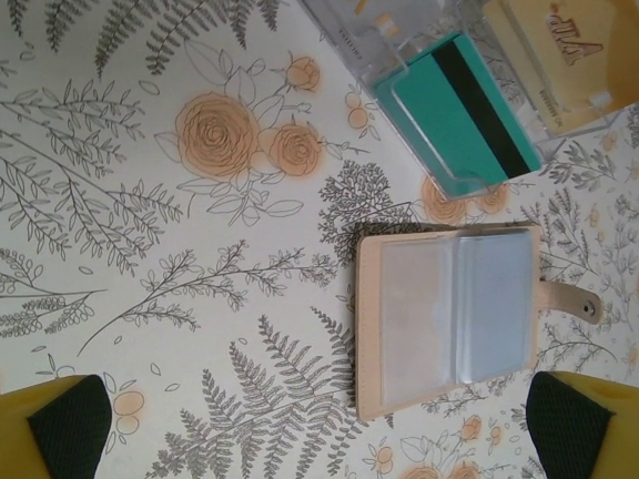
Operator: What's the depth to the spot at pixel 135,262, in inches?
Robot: Its depth is about 7.5 inches.
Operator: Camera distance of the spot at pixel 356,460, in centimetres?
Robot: 25.4 centimetres from the camera.
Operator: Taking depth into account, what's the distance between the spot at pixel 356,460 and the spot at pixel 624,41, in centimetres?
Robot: Roughly 26.0 centimetres in a straight line.
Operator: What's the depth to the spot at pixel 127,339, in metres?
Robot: 0.190 metres, roughly.
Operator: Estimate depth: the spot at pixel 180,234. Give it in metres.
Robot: Somewhere near 0.198 metres.
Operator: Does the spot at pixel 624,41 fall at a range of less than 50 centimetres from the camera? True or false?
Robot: true
